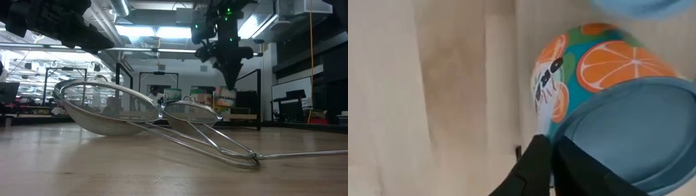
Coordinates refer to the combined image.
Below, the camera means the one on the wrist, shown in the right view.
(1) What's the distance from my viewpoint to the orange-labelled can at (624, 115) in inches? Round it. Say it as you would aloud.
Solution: five inches
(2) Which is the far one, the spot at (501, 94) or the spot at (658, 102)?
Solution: the spot at (501, 94)
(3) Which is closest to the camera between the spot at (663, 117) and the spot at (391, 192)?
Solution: the spot at (663, 117)
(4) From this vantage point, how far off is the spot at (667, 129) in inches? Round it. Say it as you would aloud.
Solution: five inches
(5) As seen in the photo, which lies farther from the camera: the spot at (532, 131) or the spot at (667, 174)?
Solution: the spot at (532, 131)
